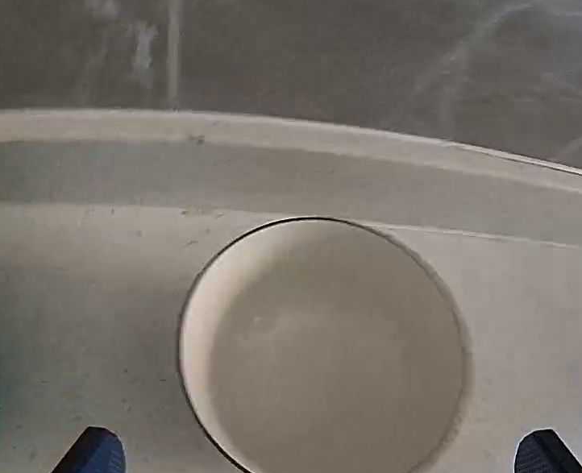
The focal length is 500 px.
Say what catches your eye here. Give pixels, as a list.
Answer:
- small white bowl (326,356)

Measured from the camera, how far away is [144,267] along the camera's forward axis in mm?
230

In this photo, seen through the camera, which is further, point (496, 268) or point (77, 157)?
point (496, 268)

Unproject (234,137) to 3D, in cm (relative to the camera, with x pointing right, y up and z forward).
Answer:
(-2.6, 4.6, 22.8)

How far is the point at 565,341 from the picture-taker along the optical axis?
0.839ft

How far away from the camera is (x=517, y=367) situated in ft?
0.789

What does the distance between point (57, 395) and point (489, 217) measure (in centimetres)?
25.1

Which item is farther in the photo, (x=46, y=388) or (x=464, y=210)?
(x=464, y=210)

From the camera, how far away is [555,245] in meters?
0.301

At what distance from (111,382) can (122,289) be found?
1.72 inches

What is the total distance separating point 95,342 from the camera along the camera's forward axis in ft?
0.685

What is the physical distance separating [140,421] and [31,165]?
13.1 cm

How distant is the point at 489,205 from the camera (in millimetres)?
274

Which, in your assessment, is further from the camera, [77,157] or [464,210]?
[464,210]

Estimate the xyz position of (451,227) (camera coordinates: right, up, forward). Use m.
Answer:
(0.095, 0.007, 0.286)

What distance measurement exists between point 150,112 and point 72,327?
10.4 cm

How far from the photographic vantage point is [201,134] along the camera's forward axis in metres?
0.225

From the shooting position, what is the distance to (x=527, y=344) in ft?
0.819
